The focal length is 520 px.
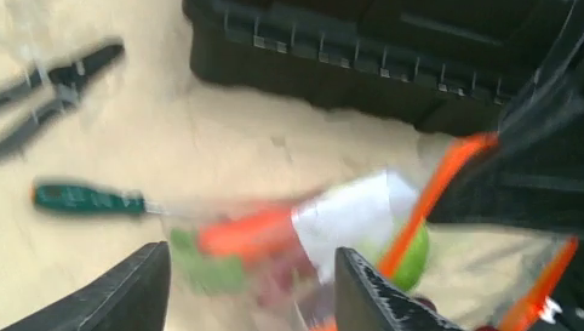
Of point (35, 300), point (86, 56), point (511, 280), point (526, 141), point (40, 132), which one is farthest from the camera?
point (511, 280)

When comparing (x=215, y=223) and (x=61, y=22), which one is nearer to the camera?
(x=215, y=223)

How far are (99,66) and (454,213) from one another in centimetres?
37.8

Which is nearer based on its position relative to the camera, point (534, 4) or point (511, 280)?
point (534, 4)

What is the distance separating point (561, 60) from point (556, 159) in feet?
0.132

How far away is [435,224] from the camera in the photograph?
0.226m

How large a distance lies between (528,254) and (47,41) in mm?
523

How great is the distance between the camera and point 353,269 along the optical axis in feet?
0.393

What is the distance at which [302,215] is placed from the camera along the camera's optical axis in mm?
265

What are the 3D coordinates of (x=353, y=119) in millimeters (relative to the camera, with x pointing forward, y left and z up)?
(554, -64, 48)

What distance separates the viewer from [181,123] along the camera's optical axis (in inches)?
19.34

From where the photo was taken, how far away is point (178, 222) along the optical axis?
447mm

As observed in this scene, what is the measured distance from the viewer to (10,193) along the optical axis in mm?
415

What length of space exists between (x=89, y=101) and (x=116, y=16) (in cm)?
10.6

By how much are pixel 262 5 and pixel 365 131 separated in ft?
0.641

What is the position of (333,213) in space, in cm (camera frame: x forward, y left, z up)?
(25.9, -2.0, -2.4)

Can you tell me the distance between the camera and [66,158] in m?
0.442

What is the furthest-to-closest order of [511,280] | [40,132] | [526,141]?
[511,280] → [40,132] → [526,141]

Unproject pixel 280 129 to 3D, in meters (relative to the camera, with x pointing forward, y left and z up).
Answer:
(0.521, 0.012, 0.036)

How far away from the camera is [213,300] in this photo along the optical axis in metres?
0.426

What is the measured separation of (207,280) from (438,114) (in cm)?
27.8

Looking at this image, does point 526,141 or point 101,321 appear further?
point 526,141

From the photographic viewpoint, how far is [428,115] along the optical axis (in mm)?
538
